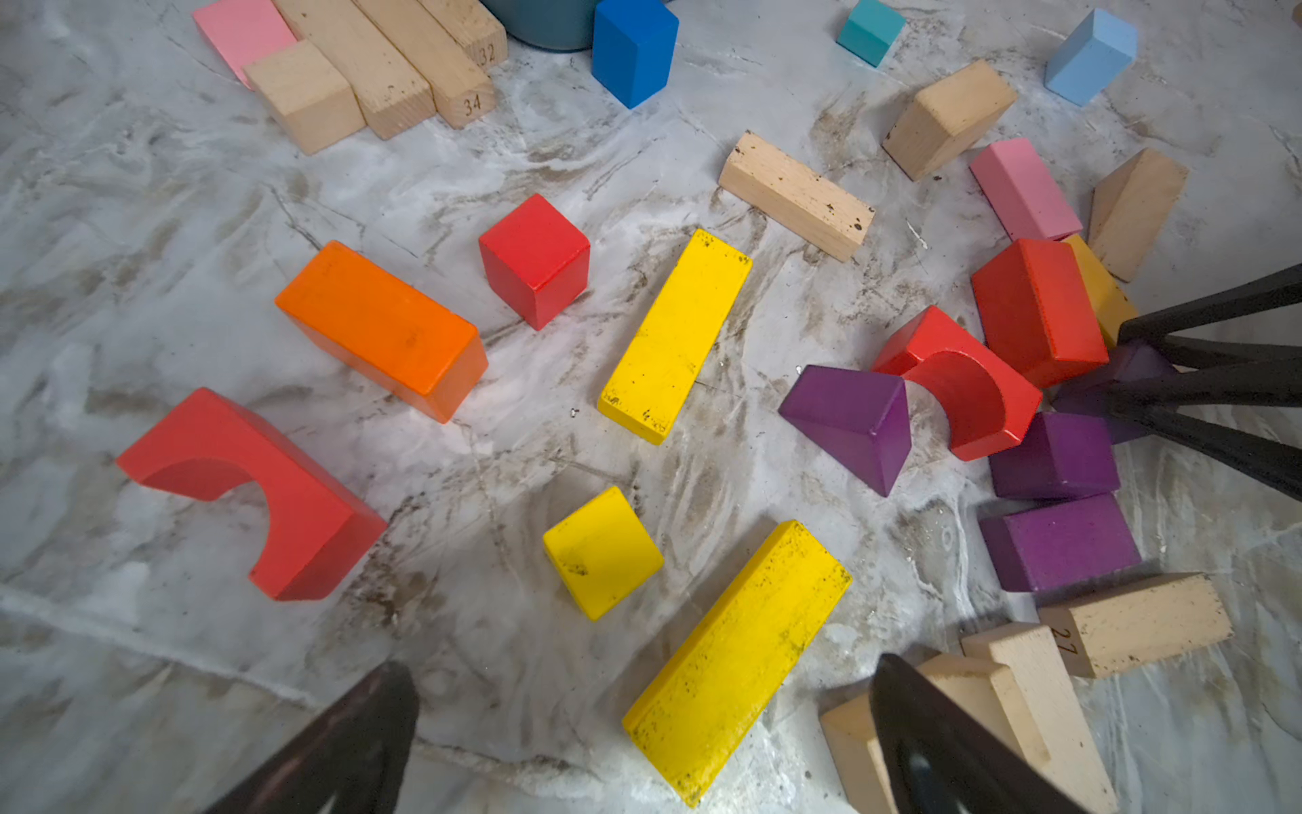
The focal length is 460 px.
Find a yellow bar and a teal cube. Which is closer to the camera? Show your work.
Yellow bar: at (689, 722), depth ≈ 14.1 cm
Teal cube: at (870, 43), depth ≈ 26.4 cm
Compare the depths: 14.1 < 26.4
Closer to the camera: yellow bar
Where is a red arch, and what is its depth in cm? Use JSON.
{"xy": [210, 448], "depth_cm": 12.8}
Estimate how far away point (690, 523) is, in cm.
17.4
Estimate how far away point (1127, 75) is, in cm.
31.7
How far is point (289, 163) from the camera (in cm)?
18.8
